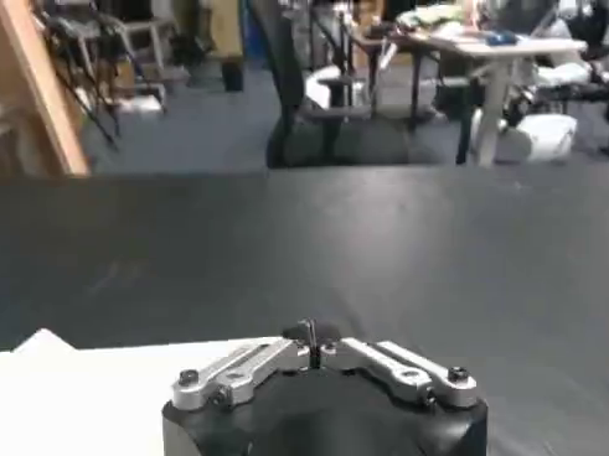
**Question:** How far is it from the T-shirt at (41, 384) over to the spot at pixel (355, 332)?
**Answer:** 17.9 cm

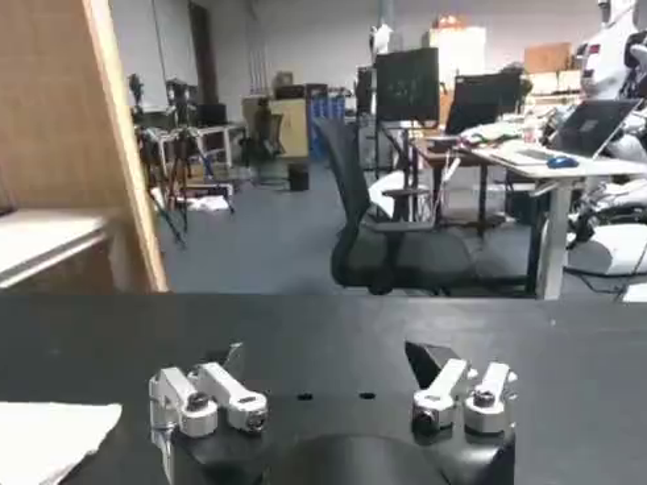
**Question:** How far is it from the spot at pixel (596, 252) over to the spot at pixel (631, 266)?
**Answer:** 21.3 cm

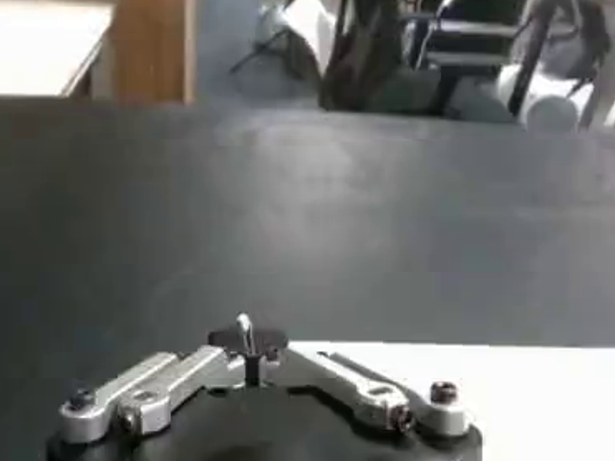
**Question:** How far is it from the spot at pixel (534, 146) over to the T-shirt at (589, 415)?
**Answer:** 30.7 cm

